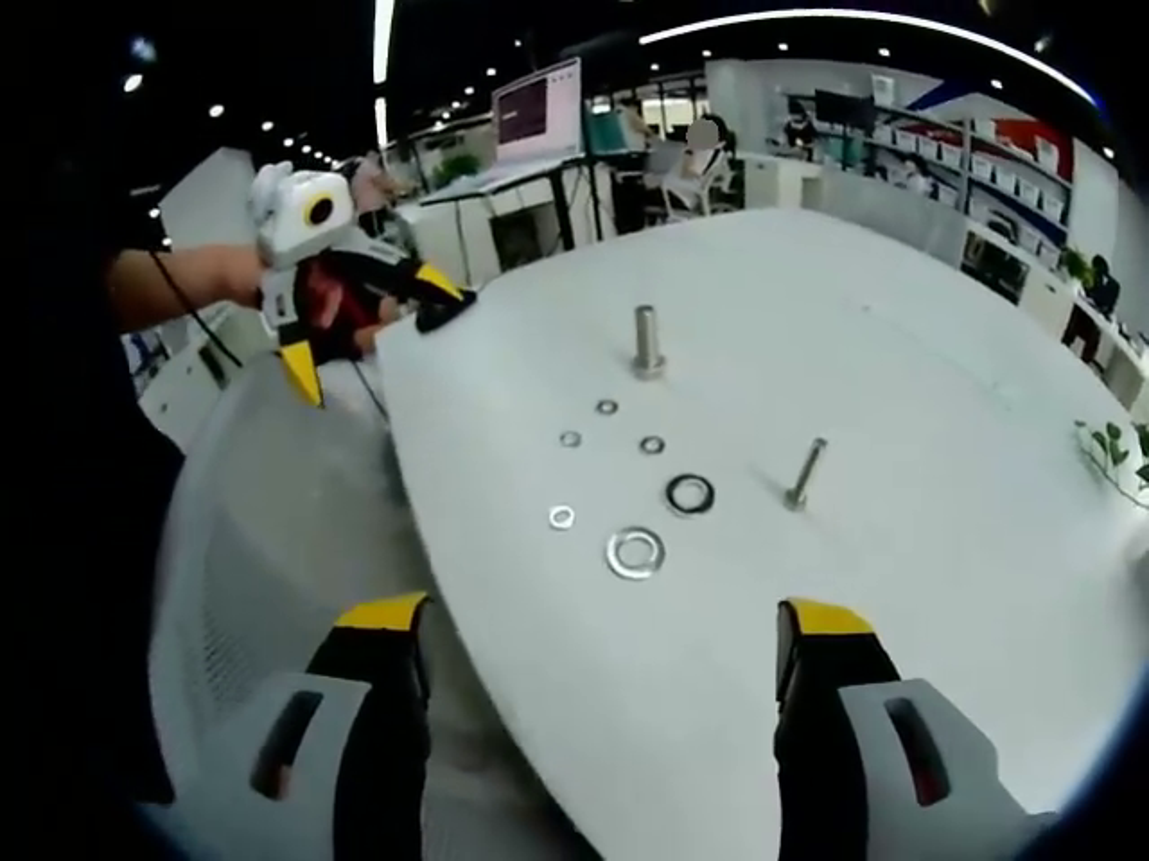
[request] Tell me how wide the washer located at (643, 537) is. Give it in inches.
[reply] 1.5
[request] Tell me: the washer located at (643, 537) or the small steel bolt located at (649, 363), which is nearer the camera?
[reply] washer
